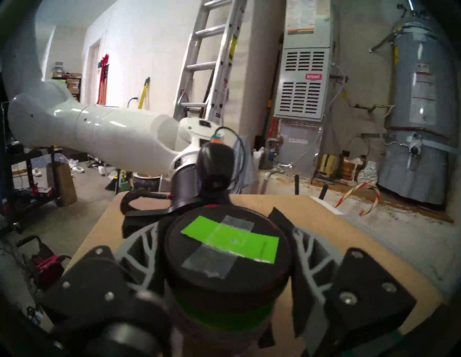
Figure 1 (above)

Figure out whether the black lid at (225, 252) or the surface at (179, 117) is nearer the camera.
black lid at (225, 252)

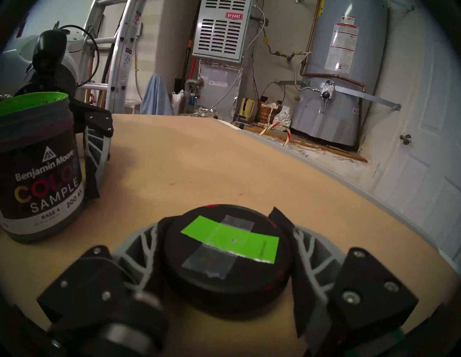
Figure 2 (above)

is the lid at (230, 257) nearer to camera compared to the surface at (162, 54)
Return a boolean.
true

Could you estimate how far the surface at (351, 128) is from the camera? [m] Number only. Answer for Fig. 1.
1.60

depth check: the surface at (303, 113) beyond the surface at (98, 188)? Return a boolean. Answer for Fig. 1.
false

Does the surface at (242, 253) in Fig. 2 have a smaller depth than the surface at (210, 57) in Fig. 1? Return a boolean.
true

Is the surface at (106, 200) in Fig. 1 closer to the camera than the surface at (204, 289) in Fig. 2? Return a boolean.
false

